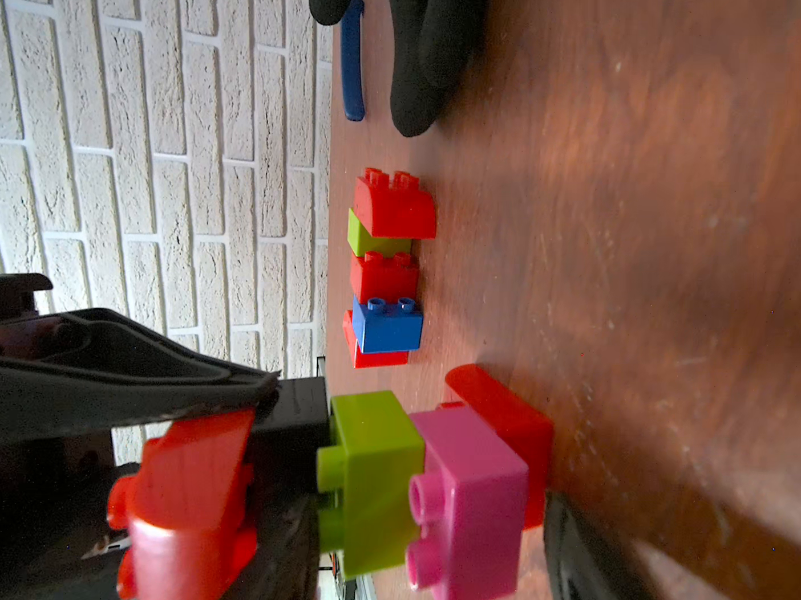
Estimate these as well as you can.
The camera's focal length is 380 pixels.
Relative to the gripper's fingertips, the pink brick @ [470, 507] is positioned 0.7 centimeters right, 1.4 centimeters up and 0.7 centimeters back.
The left-right offset of the red brick @ [505, 419] with respect to the end effector is 1.9 centimeters right.
For the fingers to line up with the lime green brick @ [376, 484], the hand should shift 1.5 centimeters left.
